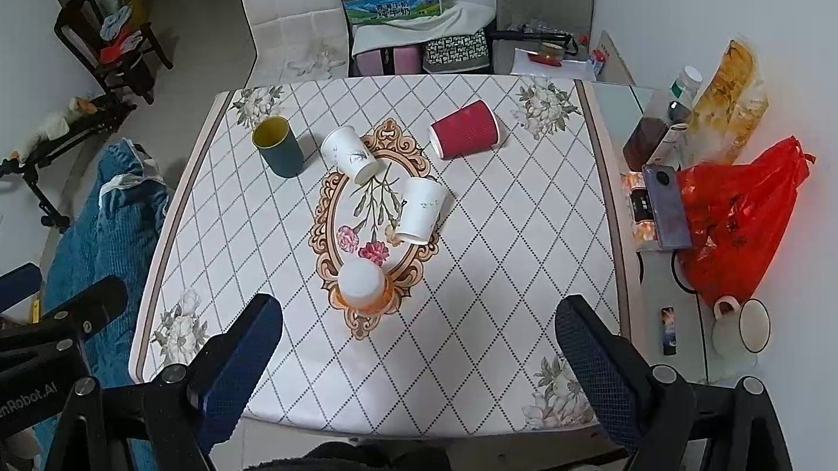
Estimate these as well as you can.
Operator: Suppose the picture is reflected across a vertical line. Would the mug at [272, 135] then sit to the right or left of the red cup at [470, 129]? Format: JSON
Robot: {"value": "right"}
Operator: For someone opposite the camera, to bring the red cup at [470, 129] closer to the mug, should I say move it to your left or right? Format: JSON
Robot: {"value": "right"}
